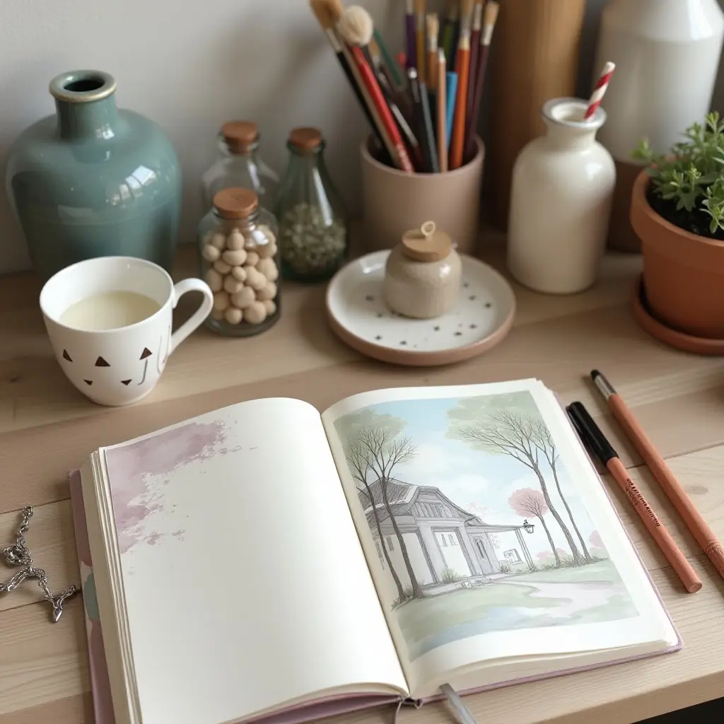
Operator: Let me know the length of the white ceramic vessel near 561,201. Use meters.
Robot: 0.147 meters
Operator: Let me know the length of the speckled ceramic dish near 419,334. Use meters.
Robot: 0.138 meters
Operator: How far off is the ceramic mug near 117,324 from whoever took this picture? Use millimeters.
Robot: 956 millimeters
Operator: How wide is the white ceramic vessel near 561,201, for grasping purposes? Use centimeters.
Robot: 7.4 centimeters
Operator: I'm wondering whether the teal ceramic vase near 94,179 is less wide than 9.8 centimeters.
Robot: no
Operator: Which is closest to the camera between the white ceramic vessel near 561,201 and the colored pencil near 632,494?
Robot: the colored pencil
